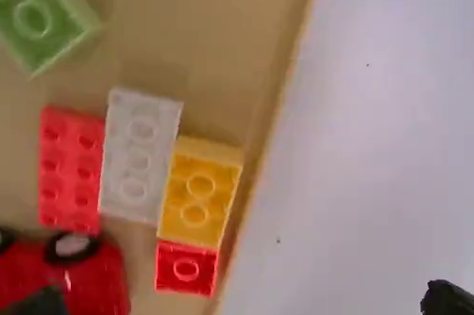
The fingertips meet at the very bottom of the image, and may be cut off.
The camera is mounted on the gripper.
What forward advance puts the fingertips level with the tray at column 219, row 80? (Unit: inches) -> 3.6
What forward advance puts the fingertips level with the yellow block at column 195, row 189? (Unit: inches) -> 2.8
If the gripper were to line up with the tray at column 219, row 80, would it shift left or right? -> left
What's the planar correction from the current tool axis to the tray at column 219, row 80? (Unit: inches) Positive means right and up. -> -0.5, 1.4
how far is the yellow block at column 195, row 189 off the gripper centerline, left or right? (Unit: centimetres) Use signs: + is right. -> -2.2
